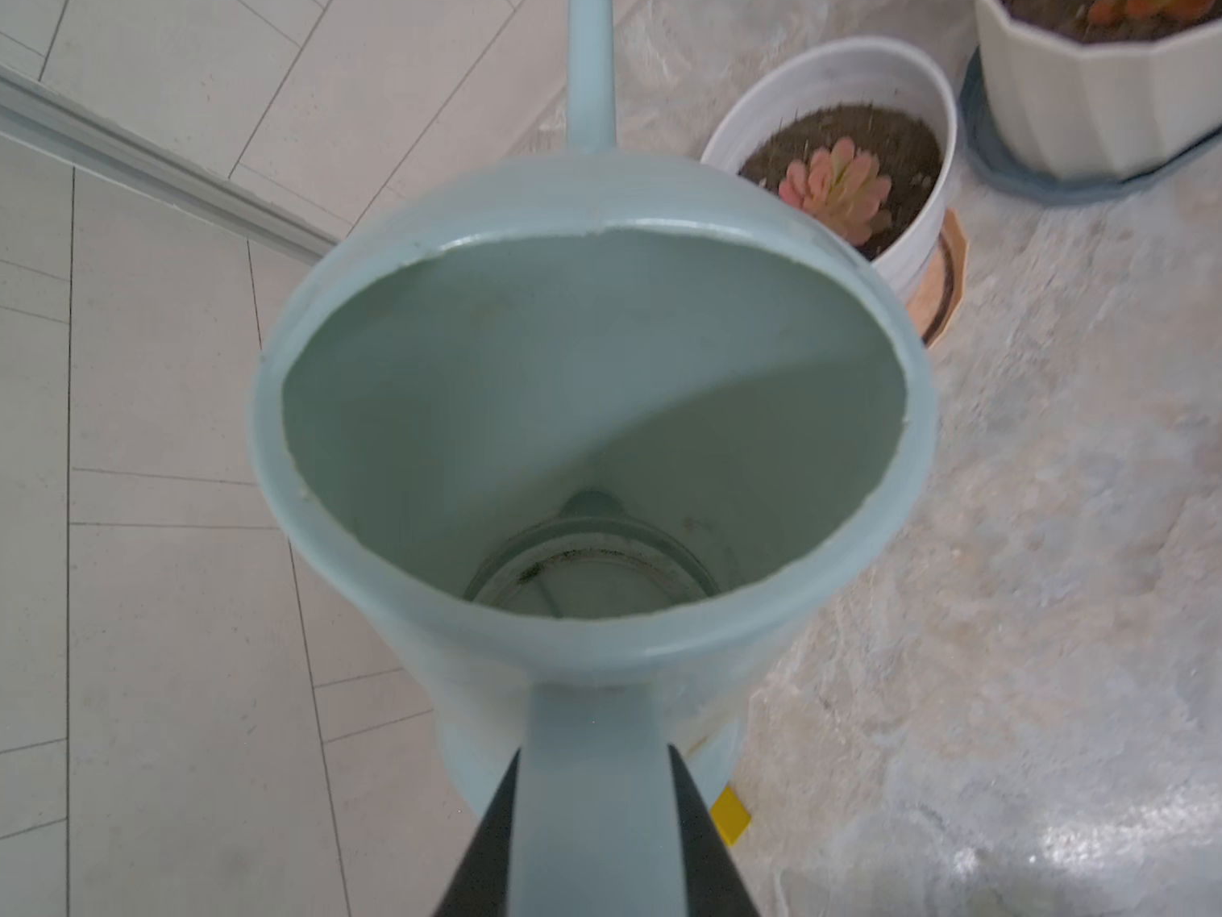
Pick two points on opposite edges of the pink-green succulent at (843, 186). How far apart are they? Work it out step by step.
Actual span ≈ 5.3 cm
Opposite edges: (806, 163), (890, 216)
Apparent span = √((890 − 806)² + (216 − 163)²) = 99 px
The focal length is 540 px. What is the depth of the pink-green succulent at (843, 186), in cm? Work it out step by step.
Depth = focal length × actual span ÷ apparent span = 540 × 5.3 ÷ 99 = 28.9 cm
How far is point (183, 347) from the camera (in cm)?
42.9
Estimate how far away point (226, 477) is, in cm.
40.5
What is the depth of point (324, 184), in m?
0.55
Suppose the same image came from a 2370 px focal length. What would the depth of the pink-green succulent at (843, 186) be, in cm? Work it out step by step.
Depth = focal length × actual span ÷ apparent span = 2370 × 5.3 ÷ 99 = 126.9 cm
